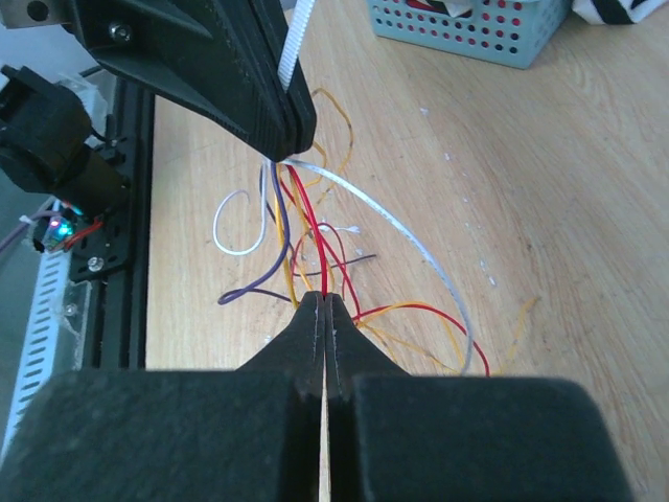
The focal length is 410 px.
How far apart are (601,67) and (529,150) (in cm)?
12.1

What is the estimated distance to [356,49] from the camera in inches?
19.80

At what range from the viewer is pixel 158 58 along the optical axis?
131 millimetres

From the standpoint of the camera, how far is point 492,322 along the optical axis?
30.0 centimetres

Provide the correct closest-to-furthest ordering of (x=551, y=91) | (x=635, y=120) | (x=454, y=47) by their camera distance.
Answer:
(x=635, y=120) < (x=551, y=91) < (x=454, y=47)

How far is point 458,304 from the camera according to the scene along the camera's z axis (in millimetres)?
312

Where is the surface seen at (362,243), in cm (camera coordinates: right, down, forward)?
(2.2, -0.9, 36.3)

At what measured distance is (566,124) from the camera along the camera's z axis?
1.205 feet

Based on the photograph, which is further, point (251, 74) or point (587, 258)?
point (587, 258)

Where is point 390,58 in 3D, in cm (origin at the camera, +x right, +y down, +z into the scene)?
(6.3, -22.9, 47.8)

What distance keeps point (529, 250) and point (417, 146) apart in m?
0.15

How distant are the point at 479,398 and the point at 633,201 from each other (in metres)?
0.36

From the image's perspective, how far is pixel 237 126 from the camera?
123mm

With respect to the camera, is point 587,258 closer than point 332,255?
Yes

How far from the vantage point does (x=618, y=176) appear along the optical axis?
0.33 metres

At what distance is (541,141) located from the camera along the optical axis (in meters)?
0.37

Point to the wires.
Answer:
(317, 235)

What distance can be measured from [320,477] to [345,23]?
0.58 m
